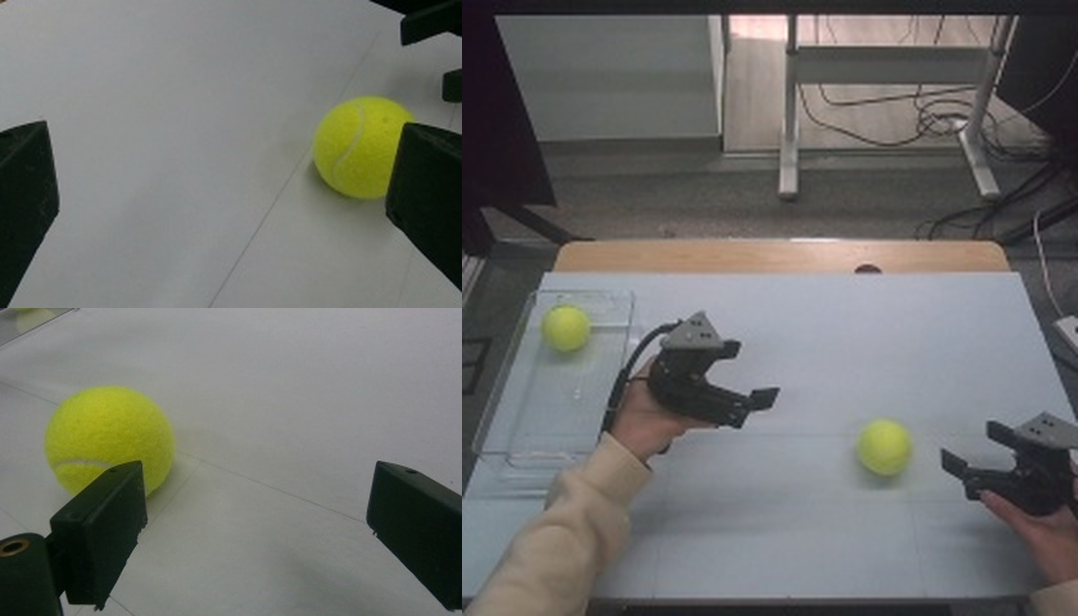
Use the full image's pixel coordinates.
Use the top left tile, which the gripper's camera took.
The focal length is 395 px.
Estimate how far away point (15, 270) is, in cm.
8.0
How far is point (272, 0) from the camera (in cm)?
42.9
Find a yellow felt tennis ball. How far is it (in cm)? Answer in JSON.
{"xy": [357, 144], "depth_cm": 23.3}
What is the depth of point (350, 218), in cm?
26.5
